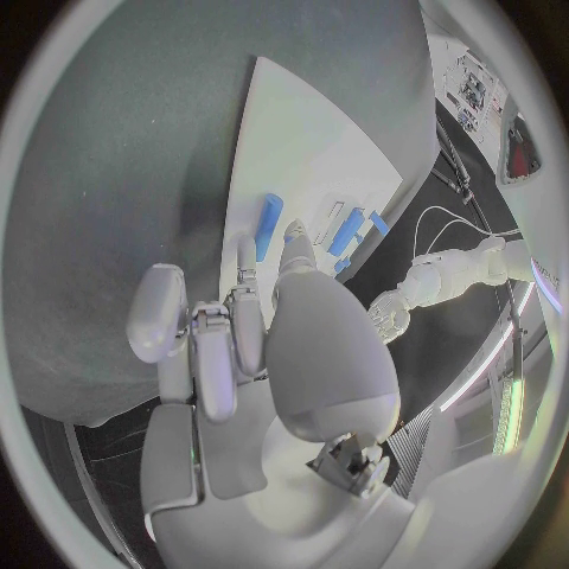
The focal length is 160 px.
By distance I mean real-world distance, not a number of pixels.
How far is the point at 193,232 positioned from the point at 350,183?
17.5 centimetres

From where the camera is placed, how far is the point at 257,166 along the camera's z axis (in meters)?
0.093

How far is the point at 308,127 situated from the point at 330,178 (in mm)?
60

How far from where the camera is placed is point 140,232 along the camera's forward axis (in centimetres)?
7.4

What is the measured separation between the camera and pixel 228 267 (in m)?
0.146

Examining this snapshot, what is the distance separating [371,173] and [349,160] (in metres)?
0.074

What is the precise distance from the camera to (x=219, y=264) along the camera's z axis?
0.143m

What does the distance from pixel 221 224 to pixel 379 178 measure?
24.4 cm

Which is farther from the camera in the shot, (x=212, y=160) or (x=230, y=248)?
(x=230, y=248)

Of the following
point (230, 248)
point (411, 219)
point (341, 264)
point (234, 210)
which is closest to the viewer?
point (234, 210)

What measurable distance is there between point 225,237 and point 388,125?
0.213 meters

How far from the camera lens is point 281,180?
0.113m

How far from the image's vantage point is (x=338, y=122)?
99 millimetres

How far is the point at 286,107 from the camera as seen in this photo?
73mm

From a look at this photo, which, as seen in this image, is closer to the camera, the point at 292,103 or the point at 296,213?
the point at 292,103

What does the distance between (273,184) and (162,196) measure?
7.5 cm

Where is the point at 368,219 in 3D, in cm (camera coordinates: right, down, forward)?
(18.6, -10.8, 29.5)

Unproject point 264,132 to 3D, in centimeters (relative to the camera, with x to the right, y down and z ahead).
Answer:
(-0.8, -7.2, 7.9)

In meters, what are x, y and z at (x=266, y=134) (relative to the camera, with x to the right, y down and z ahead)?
(-0.008, -0.072, 0.080)

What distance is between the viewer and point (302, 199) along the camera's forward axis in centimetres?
14.3

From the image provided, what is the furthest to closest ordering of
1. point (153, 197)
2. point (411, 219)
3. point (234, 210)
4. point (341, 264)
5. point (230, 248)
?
point (411, 219)
point (341, 264)
point (230, 248)
point (234, 210)
point (153, 197)

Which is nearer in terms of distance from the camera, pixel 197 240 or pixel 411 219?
pixel 197 240

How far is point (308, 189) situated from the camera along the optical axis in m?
0.137
